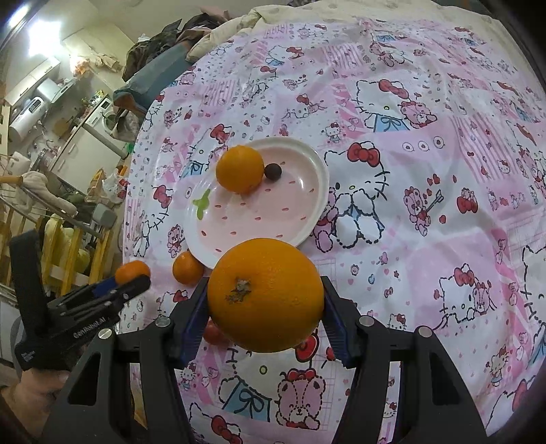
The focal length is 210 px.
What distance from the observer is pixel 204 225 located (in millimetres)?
282

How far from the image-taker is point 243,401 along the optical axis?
0.154 metres

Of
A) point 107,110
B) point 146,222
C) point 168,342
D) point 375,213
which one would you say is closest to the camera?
point 168,342

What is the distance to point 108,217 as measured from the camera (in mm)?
1527

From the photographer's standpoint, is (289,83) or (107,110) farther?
(107,110)

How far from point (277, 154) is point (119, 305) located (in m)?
0.267

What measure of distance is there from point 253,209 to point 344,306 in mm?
204

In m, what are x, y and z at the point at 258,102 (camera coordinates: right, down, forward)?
(-0.011, -0.230, 0.341)

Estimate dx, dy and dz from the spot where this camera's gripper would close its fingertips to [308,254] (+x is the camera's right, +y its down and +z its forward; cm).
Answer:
(4.3, -1.0, 8.0)

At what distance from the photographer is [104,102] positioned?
1782mm

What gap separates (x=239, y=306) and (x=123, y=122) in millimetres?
933

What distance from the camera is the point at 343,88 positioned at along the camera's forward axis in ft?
0.931

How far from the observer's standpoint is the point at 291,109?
1.032ft

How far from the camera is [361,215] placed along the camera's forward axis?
0.198 metres

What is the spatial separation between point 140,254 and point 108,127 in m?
2.692

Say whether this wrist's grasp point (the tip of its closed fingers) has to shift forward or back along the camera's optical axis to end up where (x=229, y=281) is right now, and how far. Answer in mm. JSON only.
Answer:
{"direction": "back", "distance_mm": 35}

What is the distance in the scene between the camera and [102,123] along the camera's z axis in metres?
1.778

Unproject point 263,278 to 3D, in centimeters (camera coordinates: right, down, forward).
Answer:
(0.0, 2.2, 9.1)

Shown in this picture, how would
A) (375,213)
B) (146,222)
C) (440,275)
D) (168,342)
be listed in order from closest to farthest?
(168,342) < (440,275) < (375,213) < (146,222)

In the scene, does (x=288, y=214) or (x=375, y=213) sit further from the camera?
(x=288, y=214)

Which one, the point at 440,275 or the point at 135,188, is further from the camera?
the point at 135,188

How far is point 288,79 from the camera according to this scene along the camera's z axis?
1.185 feet

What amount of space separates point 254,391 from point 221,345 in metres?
0.066

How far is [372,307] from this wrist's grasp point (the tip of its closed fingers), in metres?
0.102

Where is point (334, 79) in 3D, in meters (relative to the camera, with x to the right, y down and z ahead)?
(0.131, -0.275, 0.306)

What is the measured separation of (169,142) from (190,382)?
0.455m

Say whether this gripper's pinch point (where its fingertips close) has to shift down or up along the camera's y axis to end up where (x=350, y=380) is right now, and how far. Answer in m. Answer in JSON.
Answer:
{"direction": "down", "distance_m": 0.091}
